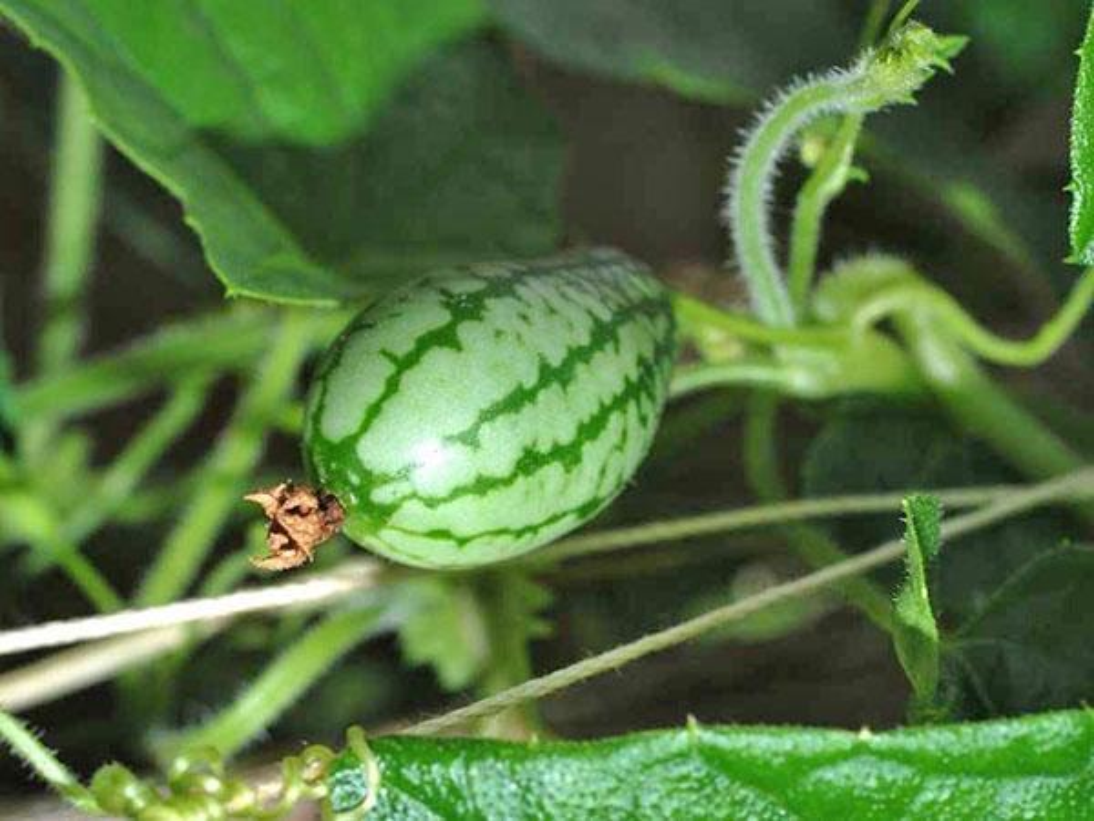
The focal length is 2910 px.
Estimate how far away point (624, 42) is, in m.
0.25
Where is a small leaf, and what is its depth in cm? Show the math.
Pixel: (918, 599)
Endpoints: (918, 705), (919, 497)
Span in pixels = √((919 − 918)² + (705 − 497)²) = 208 px
Actual span ≈ 1.3 cm
Distance = focal length × actual span ÷ span in pixels = 2910 × 1.3 ÷ 208 = 18.2 cm
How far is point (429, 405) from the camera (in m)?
0.18
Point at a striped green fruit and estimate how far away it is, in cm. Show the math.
Pixel: (491, 407)
Endpoints: (323, 488), (670, 312)
Span in pixels = √((670 − 323)² + (488 − 312)²) = 389 px
Actual span ≈ 2.4 cm
Distance = focal length × actual span ÷ span in pixels = 2910 × 2.4 ÷ 389 = 18.0 cm
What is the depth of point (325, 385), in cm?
18.0
